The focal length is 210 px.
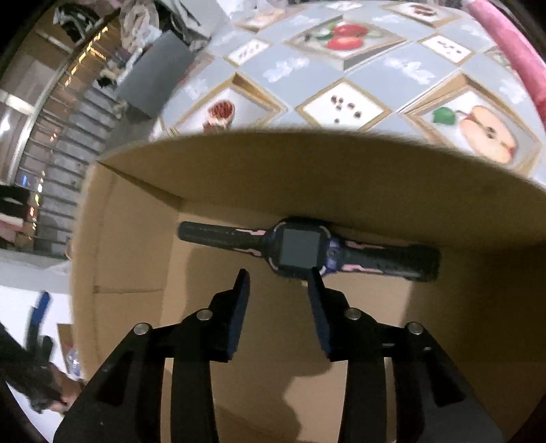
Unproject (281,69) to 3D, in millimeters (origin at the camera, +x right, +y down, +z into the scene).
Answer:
(3, -214, 233)

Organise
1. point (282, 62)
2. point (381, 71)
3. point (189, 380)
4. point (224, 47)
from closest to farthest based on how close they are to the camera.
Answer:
point (189, 380) → point (381, 71) → point (282, 62) → point (224, 47)

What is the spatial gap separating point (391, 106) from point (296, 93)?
0.11m

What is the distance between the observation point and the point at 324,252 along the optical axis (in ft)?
0.43

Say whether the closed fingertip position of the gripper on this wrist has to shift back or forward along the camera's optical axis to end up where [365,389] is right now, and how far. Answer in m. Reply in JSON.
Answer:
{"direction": "back", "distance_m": 0.089}

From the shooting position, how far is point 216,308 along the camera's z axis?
8.2 centimetres

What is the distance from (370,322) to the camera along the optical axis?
0.07 metres

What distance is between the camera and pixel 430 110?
15.3cm

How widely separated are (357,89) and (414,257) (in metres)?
0.19

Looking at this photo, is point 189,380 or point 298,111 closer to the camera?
point 189,380

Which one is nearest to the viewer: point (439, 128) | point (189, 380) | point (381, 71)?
point (189, 380)

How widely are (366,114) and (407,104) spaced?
0.05m

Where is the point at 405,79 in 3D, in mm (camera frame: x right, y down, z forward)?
(149, -171, 169)

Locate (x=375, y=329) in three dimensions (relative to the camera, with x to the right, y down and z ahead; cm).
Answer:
(3.5, 3.8, 6.3)

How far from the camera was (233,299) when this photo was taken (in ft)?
0.29

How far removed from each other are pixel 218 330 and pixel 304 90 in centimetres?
25.3

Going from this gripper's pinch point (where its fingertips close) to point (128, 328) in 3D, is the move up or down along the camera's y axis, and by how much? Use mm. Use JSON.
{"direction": "down", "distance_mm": 69}

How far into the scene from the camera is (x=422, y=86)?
0.520 ft

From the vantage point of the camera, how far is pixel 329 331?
0.07 m

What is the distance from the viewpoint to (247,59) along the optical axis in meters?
0.26

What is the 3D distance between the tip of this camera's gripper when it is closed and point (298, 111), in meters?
0.18

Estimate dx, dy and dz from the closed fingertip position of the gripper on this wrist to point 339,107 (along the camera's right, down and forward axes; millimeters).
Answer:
(64, -164, 67)

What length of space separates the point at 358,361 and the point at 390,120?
21.1 centimetres

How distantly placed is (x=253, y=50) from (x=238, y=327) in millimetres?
386

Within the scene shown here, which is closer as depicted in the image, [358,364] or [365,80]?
[358,364]

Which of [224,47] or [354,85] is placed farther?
[224,47]

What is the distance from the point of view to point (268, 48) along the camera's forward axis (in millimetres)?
256
